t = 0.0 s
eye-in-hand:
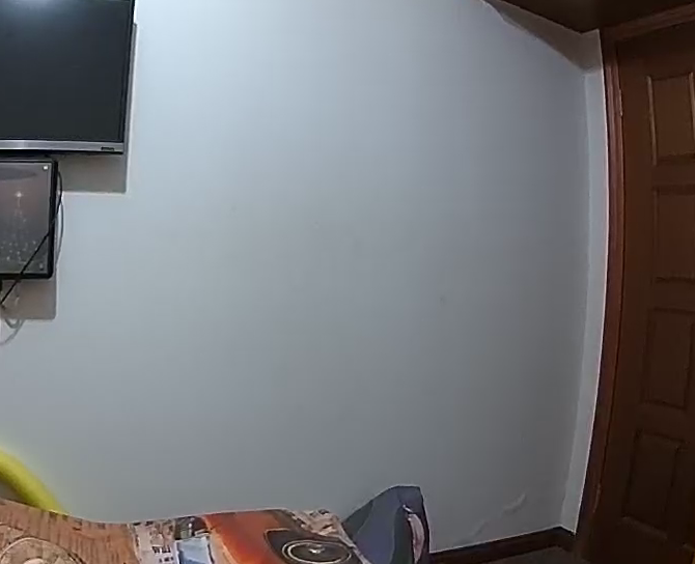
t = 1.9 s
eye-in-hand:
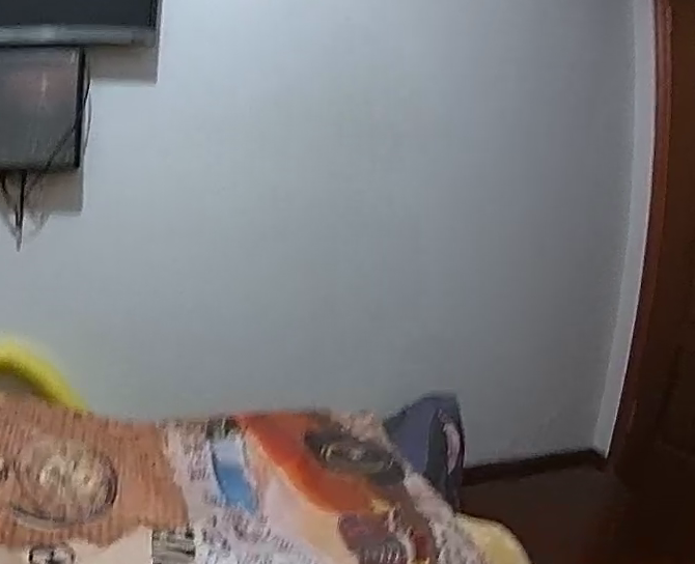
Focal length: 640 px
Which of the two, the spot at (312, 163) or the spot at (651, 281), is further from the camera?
the spot at (651, 281)

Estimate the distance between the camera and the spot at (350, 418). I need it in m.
1.01 meters

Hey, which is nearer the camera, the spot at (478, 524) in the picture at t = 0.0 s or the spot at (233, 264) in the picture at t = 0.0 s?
the spot at (233, 264) in the picture at t = 0.0 s

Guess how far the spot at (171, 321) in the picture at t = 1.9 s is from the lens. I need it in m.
1.56 meters

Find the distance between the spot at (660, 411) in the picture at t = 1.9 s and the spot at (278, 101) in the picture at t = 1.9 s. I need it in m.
1.62 meters

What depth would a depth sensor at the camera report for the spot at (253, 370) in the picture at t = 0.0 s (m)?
1.71 meters

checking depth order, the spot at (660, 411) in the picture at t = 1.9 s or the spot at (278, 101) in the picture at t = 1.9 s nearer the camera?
the spot at (278, 101) in the picture at t = 1.9 s

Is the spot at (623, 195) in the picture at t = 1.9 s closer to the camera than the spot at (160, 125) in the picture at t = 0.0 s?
nope

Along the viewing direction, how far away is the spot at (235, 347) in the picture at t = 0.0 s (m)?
1.68 meters

